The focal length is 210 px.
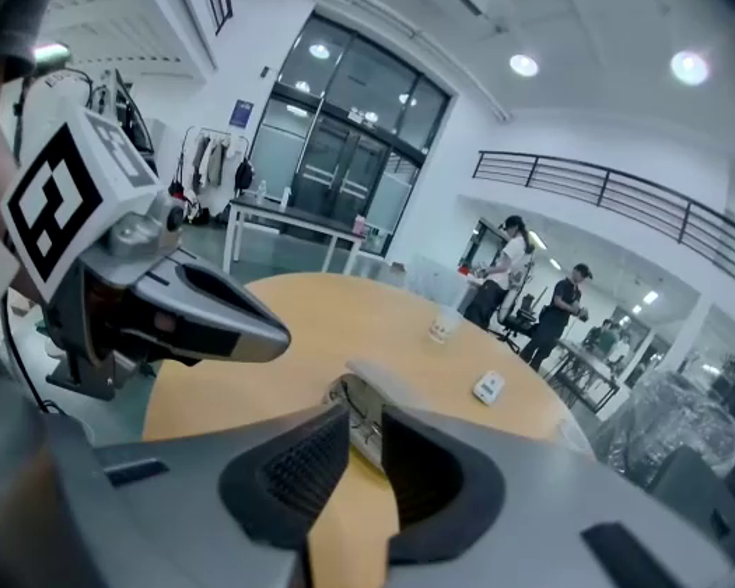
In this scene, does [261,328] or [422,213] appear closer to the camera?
[261,328]

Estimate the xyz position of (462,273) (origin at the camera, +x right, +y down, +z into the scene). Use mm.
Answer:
(1127, -247, 2392)

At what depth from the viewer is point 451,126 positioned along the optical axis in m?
3.775

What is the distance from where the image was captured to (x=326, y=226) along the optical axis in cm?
179.0

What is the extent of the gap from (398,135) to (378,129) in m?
0.453

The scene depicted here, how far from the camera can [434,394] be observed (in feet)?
1.215

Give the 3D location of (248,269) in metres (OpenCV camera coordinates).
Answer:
(-1.350, -0.289, 2.212)

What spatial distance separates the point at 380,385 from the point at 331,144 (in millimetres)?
4650

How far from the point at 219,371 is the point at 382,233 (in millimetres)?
4995

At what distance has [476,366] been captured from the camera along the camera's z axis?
52.3 centimetres

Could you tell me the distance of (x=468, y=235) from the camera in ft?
17.387

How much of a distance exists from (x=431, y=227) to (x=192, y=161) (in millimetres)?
4919

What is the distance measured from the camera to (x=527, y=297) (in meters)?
4.556

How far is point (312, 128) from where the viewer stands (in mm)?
3388

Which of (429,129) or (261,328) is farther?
(429,129)

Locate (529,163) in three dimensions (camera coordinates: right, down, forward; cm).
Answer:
(323.6, -264.6, 327.3)

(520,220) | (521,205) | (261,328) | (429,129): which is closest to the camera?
(261,328)

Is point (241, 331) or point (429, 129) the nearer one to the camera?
point (241, 331)

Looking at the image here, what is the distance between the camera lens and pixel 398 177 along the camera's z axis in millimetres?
4442

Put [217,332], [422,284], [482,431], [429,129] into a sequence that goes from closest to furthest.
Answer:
1. [482,431]
2. [217,332]
3. [422,284]
4. [429,129]

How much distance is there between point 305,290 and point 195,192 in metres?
3.849

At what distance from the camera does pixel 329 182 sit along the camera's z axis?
4018 millimetres

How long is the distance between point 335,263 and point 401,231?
2.136 m
